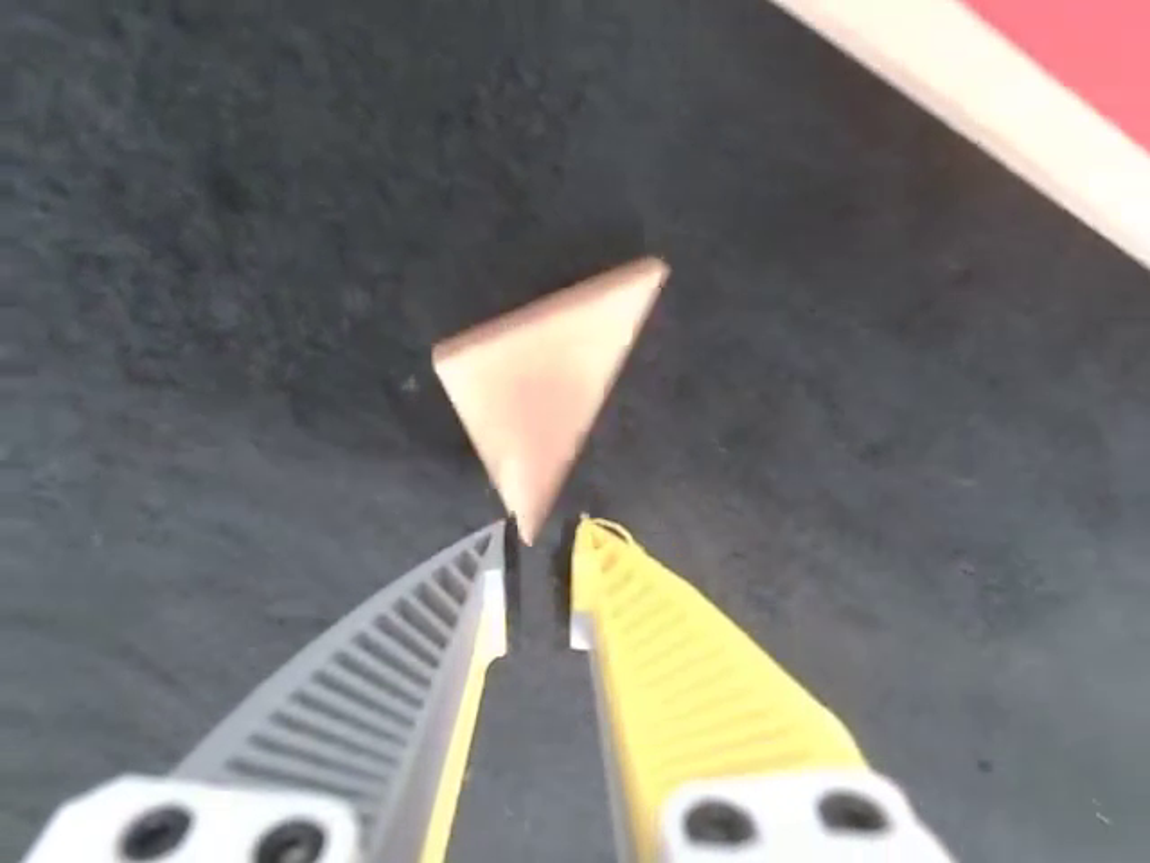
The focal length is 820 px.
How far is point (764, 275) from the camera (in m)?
0.12
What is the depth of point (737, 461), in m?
0.14
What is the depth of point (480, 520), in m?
0.13
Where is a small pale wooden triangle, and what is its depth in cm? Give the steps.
Position in the image: (550, 369)
Edges: (457, 334), (600, 406)
Size in the image = sqrt((600 - 457)^2 + (406 - 334)^2) = 160 px
True size ≈ 2.5 cm
Depth = focal length * true size / size in the image = 820 * 2.5 / 160 = 12.8 cm
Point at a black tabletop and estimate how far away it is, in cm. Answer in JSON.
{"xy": [216, 270], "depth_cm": 10.7}
